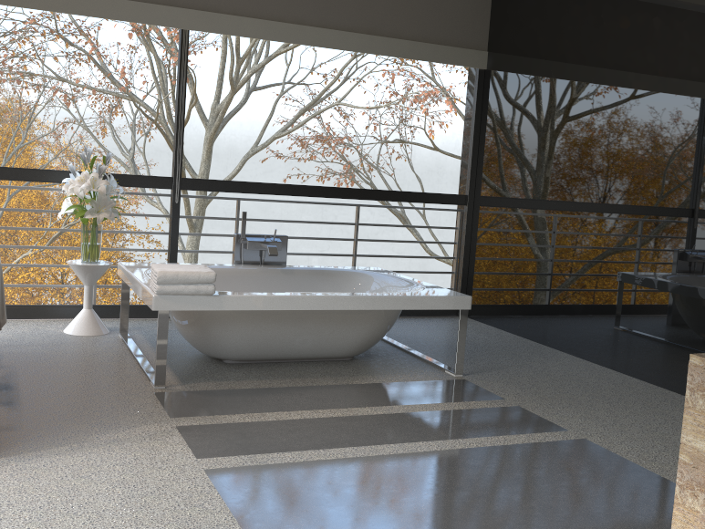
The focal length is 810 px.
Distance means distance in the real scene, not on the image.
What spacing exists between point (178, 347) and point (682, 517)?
337 cm

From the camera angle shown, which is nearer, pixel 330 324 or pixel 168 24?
pixel 330 324

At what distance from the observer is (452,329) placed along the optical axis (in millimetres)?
6597

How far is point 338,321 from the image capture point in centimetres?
493

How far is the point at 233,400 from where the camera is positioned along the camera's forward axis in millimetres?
4182

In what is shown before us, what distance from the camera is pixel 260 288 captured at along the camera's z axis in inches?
221

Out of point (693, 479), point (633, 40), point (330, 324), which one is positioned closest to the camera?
point (693, 479)

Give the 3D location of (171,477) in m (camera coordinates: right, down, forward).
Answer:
(-0.70, 0.82, 3.12)

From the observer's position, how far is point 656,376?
5.21 meters

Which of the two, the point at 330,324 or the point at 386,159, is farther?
the point at 386,159

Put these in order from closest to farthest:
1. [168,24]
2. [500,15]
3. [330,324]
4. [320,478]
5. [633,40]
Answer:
[320,478] < [330,324] < [633,40] < [168,24] < [500,15]

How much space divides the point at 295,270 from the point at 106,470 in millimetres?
2790

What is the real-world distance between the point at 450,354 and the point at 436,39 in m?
2.75

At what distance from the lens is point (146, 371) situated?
454 centimetres

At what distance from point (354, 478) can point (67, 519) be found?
3.63 ft

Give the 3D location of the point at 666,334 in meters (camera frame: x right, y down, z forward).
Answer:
(1.96, 0.44, 5.14)

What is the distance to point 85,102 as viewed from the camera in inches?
289

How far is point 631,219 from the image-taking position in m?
5.41

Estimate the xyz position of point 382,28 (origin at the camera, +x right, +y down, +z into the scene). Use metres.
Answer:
(0.25, -1.93, 6.57)

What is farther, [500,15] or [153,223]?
[153,223]

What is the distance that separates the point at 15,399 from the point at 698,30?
4396 mm

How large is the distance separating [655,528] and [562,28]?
13.6ft

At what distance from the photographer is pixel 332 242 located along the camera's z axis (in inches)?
327
